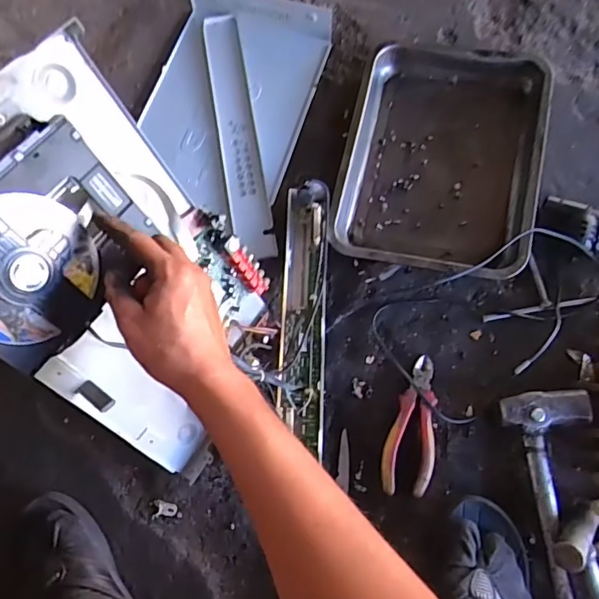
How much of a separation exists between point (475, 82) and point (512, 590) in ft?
2.252

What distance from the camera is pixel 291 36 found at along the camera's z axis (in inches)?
32.66

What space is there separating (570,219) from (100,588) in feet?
2.360

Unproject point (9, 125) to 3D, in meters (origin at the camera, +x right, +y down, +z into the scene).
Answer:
(-0.233, -0.139, 0.426)

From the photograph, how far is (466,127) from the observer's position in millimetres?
768

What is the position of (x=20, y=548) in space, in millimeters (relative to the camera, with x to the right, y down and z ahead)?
(-333, 298, 602)

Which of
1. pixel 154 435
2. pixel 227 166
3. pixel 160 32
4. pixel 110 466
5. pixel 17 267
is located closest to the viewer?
pixel 17 267

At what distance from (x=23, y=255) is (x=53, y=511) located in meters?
0.344

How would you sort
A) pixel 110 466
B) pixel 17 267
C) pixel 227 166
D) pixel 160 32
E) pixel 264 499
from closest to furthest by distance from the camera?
pixel 264 499
pixel 17 267
pixel 110 466
pixel 227 166
pixel 160 32

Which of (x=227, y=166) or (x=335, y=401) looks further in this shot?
(x=227, y=166)

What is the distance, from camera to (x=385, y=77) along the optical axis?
2.624 ft

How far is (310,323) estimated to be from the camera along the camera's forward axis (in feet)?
2.136

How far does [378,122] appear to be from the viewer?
788 mm

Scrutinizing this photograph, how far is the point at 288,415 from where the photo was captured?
23.95 inches

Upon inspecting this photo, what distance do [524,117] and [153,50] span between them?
57.9cm

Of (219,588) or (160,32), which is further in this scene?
(160,32)

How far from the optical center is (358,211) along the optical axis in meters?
0.745

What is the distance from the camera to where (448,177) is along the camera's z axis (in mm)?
747

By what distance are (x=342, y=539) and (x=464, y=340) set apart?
1.369 feet

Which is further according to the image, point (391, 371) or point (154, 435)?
point (391, 371)

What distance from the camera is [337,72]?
0.830m

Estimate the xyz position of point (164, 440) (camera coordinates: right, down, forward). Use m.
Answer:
(-0.158, 0.165, 0.595)

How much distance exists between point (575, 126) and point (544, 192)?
12.4 cm
